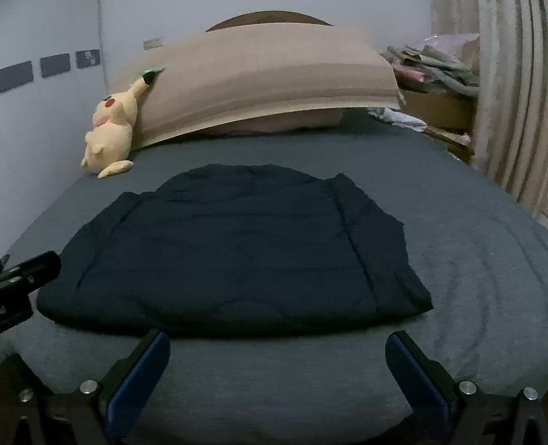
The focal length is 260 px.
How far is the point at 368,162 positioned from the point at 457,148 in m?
0.96

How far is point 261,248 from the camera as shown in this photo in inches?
11.66

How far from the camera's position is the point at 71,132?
1.24m

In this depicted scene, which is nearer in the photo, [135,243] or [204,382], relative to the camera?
[204,382]

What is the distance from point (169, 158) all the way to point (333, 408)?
68.9 cm

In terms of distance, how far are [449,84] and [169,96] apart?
138.2 cm

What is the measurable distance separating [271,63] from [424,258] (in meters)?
0.69

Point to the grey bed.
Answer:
(503, 262)

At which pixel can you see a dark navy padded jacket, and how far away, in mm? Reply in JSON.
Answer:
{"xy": [240, 254], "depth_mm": 284}

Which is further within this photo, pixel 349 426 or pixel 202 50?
pixel 202 50

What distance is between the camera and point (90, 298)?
0.723 ft

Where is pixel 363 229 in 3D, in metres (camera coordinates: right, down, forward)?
(0.116, 0.008, 0.330)

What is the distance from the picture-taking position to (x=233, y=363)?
0.20 meters

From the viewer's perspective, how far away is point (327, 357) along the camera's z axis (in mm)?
202

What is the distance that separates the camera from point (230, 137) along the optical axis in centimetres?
81.0

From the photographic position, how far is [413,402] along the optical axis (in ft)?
0.23

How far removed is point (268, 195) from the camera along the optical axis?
15.93 inches

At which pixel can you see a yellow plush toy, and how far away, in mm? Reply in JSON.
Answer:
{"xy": [112, 134], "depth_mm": 619}

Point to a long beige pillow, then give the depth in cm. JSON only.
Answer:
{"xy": [263, 84], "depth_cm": 71.1}

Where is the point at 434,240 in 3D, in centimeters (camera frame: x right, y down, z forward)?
(23.5, 1.9, 33.3)
